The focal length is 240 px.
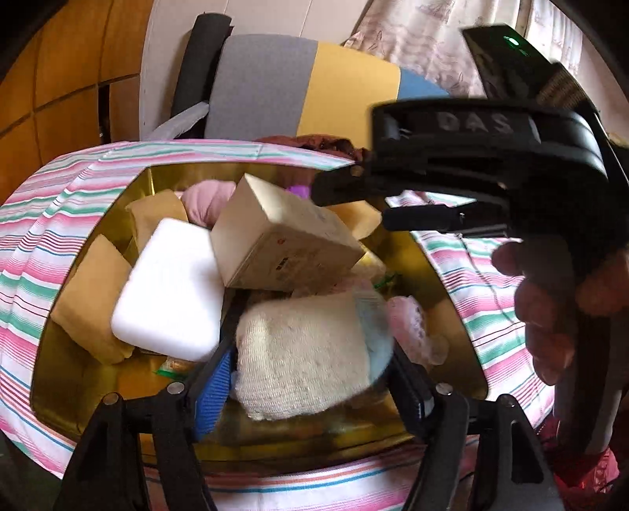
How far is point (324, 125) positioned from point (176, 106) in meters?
0.661

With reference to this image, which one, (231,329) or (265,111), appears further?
(265,111)

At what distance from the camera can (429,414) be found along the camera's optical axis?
64 millimetres

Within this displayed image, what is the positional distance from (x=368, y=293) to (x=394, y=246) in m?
0.135

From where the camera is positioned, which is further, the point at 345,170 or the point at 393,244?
the point at 393,244

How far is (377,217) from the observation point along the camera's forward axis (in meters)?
0.224

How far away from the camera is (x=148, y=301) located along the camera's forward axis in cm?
10.2

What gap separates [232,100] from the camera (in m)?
0.725

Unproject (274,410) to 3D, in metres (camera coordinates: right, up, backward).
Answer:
(-0.014, -0.056, -0.089)

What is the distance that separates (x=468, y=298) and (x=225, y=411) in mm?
282

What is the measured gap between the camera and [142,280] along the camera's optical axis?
10.8 cm

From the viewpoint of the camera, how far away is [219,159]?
1.116ft

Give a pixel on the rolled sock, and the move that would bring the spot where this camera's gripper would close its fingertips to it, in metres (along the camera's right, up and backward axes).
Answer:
[303,358], offset (-0.002, 0.001, 0.037)

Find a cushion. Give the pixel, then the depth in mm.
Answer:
(307, 90), 737 mm

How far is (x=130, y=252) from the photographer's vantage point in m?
0.182

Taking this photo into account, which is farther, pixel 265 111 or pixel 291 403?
pixel 265 111

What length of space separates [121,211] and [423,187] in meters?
0.234

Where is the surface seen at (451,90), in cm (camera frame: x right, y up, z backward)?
(73.5, 94.7, -80.8)

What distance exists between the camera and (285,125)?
32.20 inches

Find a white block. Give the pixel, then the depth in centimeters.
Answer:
(169, 291), 11.2 centimeters
